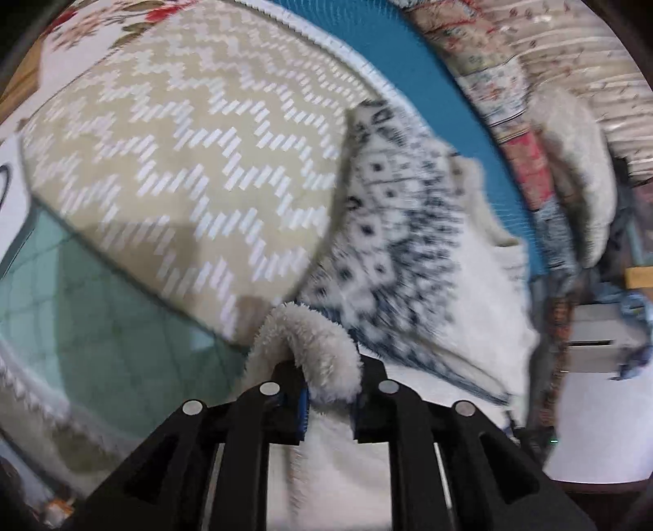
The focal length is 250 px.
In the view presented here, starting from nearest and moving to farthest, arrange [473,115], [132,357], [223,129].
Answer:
[132,357] → [223,129] → [473,115]

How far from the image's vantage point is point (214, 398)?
119 millimetres

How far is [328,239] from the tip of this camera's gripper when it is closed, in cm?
7.0

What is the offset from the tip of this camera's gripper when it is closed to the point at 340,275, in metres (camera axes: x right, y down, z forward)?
(0.008, -0.036, 0.021)

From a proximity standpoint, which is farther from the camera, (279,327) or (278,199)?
(278,199)

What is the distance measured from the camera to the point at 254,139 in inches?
5.46

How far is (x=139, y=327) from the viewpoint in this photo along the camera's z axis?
0.100 metres

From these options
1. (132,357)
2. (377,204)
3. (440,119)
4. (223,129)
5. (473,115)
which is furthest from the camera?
(473,115)

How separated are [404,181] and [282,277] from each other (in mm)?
112

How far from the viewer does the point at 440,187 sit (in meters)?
0.207

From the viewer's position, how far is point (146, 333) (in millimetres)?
102

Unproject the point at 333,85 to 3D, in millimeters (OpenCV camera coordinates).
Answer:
(6, -181, 186)

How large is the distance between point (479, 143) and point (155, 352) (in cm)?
57.9

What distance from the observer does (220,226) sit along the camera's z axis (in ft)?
0.417

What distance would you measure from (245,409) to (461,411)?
0.222 ft

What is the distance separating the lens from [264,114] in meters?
0.143

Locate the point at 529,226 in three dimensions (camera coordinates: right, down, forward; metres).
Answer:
(0.594, -0.151, 0.548)

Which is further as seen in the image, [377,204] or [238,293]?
[377,204]

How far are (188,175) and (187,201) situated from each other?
0.016 metres

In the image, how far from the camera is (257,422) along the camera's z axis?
6.2 centimetres

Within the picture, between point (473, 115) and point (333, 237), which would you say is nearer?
point (333, 237)

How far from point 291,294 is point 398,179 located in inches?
4.37

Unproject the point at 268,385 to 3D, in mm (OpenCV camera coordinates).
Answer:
(-20, 37, 79)

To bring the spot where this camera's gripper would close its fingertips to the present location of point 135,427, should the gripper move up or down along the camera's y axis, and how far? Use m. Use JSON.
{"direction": "down", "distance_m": 0.050}

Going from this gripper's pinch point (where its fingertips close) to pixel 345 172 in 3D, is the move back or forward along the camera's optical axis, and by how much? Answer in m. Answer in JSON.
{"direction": "forward", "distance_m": 0.049}

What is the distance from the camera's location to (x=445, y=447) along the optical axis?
61 mm
